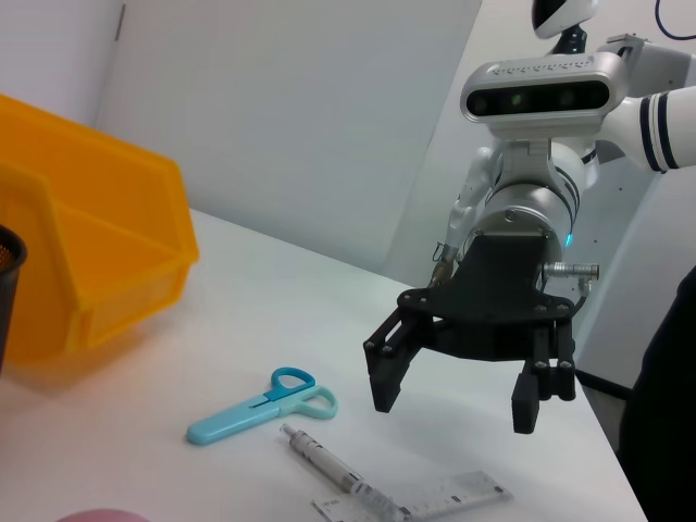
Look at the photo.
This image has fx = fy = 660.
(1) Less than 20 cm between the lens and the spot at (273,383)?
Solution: no
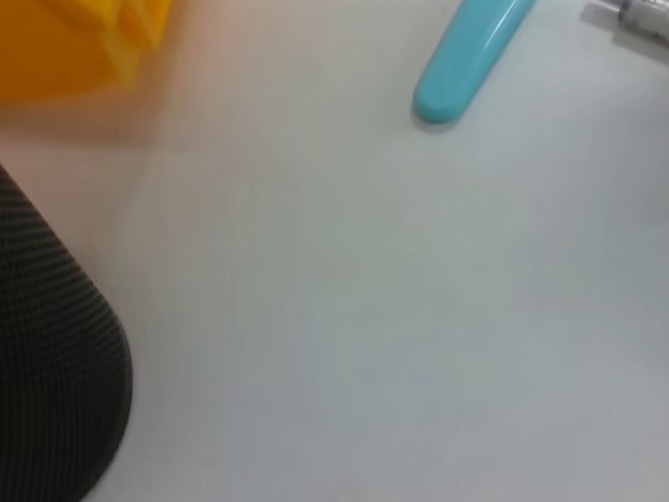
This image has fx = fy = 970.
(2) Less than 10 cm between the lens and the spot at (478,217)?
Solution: no
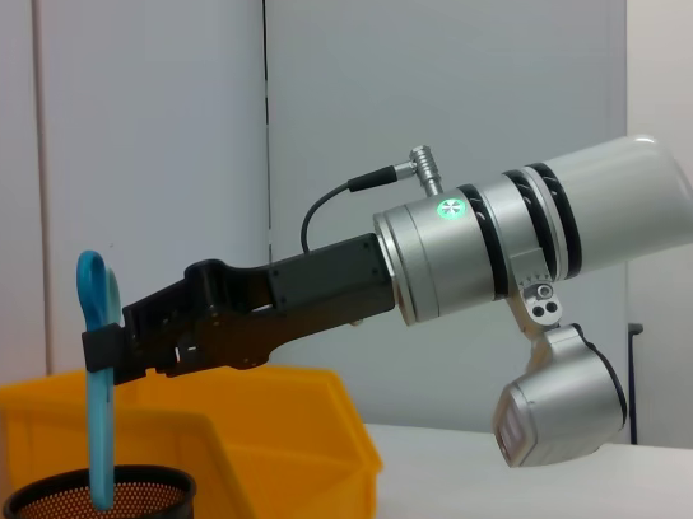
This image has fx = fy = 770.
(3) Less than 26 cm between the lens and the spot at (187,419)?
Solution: no
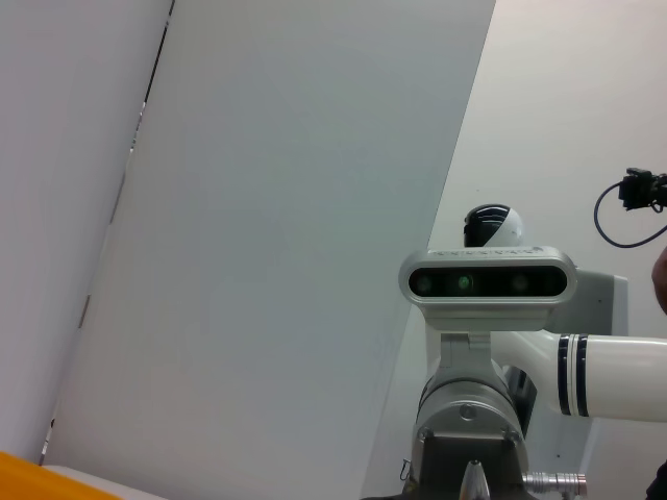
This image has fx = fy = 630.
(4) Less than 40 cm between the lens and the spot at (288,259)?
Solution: no
